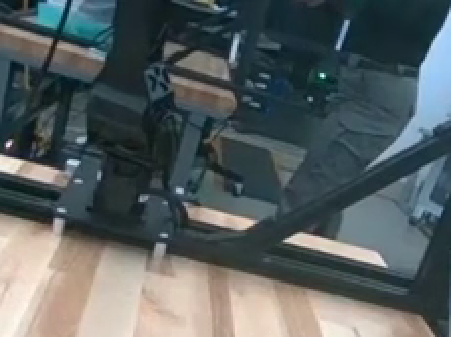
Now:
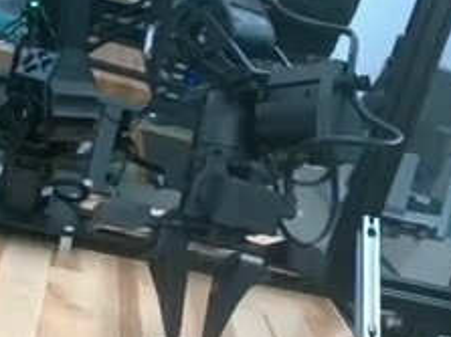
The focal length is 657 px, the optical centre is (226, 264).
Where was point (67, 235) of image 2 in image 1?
[162, 241]
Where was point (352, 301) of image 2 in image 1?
[446, 319]
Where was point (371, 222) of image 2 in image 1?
out of view
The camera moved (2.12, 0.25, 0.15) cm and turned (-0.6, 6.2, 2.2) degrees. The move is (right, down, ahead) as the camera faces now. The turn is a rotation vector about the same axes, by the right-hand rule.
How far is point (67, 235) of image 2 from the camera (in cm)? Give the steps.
In image 1: (162, 241)
Lens distortion: small
Corrected for the turn = (162, 241) rotated by (0.6, -6.2, -2.2) degrees = (88, 238)
Parallax in x = 88 - 67 = 21 px
Pixels from centre = 88 - 226 = -138 px
Depth = (focal length · move right - pixels from centre · move ahead) / parallax = (657 · 2.12 - (-138) · 0.15) / 21 = (1392.84 - (-20.7)) / 21 = 1413.54 / 21 = 67.3 cm
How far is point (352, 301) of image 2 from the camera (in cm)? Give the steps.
In image 1: (446, 319)
Lens distortion: small
Corrected for the turn = (446, 319) rotated by (0.6, -6.2, -2.2) degrees = (371, 304)
Parallax in x = 371 - 352 = 19 px
Pixels from centre = 371 - 226 = 145 px
Depth = (focal length · move right - pixels from centre · move ahead) / parallax = (657 · 2.12 - 145 · 0.15) / 19 = (1392.84 - 21.75) / 19 = 1371.09 / 19 = 72.2 cm
